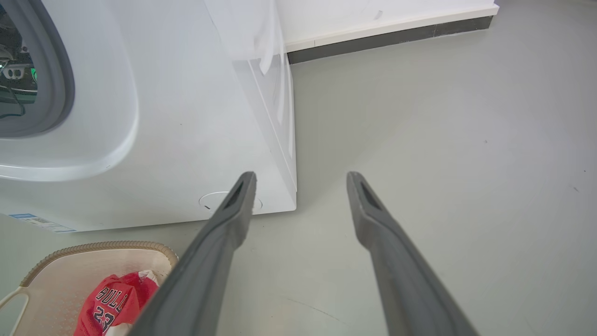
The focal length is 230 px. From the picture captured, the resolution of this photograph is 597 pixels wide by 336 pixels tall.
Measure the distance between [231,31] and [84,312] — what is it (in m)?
0.477

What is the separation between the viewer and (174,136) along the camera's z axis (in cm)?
27.5

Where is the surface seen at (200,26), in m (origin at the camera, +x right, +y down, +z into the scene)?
(-0.075, -0.108, 0.178)

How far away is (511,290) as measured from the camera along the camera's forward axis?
13.66 inches

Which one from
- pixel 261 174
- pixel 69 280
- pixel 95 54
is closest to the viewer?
pixel 95 54

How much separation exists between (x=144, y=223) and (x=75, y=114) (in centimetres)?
30.6

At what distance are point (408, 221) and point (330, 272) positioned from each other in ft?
0.584

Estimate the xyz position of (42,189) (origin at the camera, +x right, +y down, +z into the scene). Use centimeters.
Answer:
(-42.9, 4.2, 36.8)

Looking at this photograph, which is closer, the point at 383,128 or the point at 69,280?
the point at 69,280

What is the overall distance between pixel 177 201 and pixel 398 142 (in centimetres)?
49.8

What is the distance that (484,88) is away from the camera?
598 mm

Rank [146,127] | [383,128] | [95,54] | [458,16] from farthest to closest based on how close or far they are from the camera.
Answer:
[458,16], [383,128], [146,127], [95,54]

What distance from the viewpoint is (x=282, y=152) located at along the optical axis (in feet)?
1.295

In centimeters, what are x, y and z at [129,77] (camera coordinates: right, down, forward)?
(-16.4, -8.5, 22.2)

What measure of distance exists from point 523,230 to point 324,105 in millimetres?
525

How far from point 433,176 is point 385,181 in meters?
0.101

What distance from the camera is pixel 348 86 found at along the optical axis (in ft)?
2.331

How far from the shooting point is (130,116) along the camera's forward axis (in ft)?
0.872

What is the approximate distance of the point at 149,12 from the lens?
168 mm

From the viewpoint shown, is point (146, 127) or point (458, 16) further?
point (458, 16)

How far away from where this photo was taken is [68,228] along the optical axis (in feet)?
1.715

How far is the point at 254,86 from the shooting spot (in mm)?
280

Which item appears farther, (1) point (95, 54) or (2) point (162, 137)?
(2) point (162, 137)
